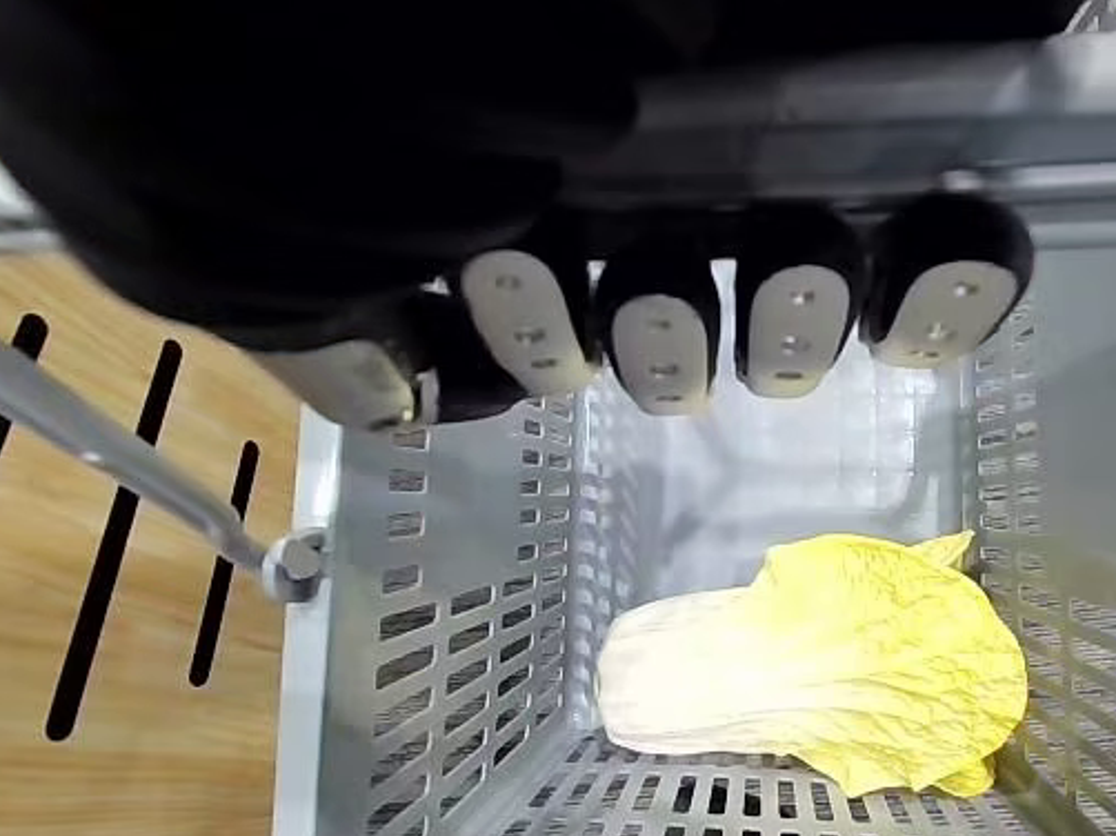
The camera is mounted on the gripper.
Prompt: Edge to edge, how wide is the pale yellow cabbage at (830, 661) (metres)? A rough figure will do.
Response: I'd say 0.10 m.

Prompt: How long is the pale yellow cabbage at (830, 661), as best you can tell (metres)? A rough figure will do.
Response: I make the pale yellow cabbage at (830, 661) about 0.19 m.

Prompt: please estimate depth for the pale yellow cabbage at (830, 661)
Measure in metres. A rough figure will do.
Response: 0.30 m.

